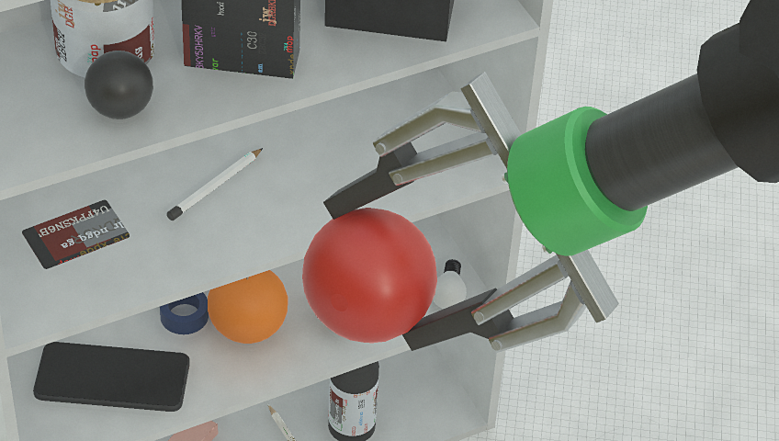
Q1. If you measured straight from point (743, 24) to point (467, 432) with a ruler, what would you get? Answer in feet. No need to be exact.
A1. approx 5 ft

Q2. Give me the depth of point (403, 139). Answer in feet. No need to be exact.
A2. About 3 ft from the camera.

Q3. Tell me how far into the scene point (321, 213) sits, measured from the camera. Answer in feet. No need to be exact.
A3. About 6 ft.

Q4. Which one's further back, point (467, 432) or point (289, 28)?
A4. I'd go with point (467, 432).

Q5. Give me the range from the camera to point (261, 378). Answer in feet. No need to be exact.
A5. Somewhere near 6 ft.

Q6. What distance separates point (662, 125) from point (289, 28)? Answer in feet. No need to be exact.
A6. Approximately 3 ft.

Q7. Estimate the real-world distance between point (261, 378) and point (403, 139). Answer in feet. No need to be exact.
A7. Estimated: 4 ft.

